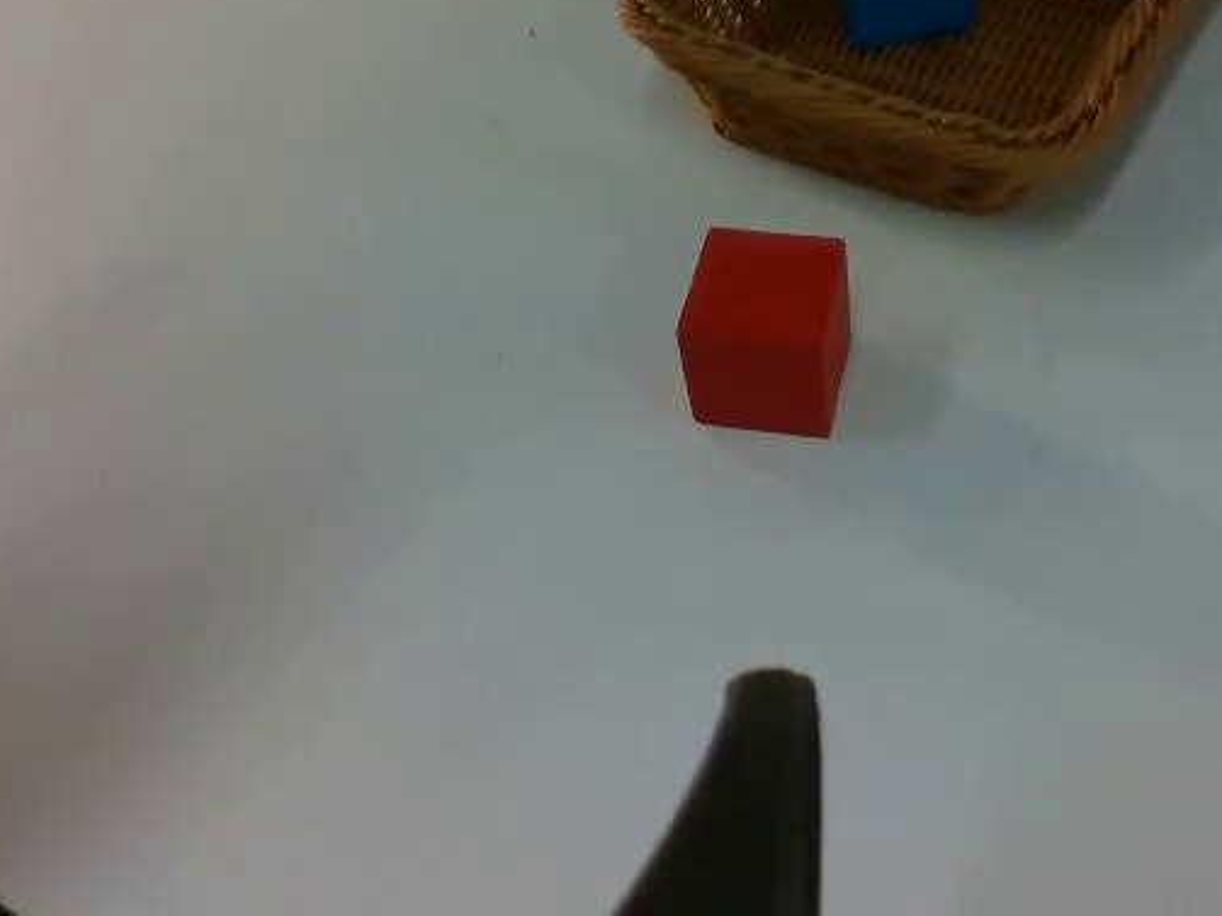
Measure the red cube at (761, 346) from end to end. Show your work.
Real size: about 6.6 cm
Endpoints: (754, 428), (773, 234)
Size in pixels = sqrt((773 - 754)^2 + (428 - 234)^2) = 195 px
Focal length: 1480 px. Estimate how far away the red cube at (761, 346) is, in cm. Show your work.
Depth = focal length * real size / size in pixels = 1480 * 6.6 / 195 = 50.1 cm
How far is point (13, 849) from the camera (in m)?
0.428
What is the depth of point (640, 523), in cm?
48.4
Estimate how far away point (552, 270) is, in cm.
56.4
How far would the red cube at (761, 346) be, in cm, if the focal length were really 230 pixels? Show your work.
Depth = focal length * real size / size in pixels = 230 * 6.6 / 195 = 7.8 cm
